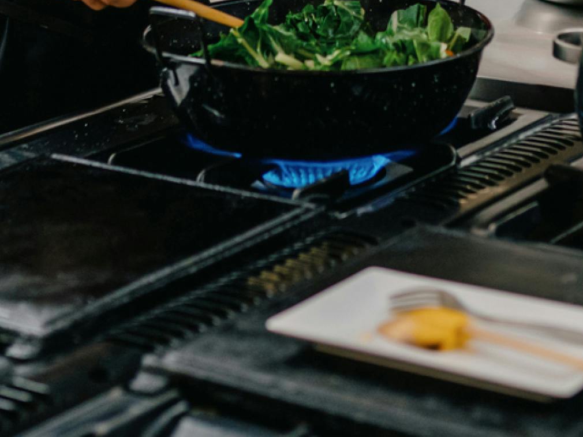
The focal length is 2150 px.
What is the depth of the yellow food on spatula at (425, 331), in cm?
179.5
